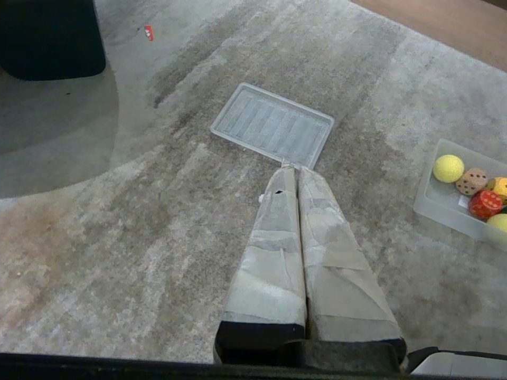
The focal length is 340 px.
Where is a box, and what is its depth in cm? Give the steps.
Location: (437, 205)
Opposite edges: (474, 238), (505, 164)
Apparent size = √((505 − 474)² + (238 − 164)²) = 80 px
Actual size ≈ 18.4 cm
Distance from the camera = focal length × actual size / apparent size = 340 × 18.4 / 80 = 78.2 cm
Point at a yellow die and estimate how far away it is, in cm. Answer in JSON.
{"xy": [500, 185], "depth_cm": 77.3}
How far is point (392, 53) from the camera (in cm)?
102.5
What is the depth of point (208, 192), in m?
0.778
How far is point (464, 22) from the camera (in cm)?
112.0
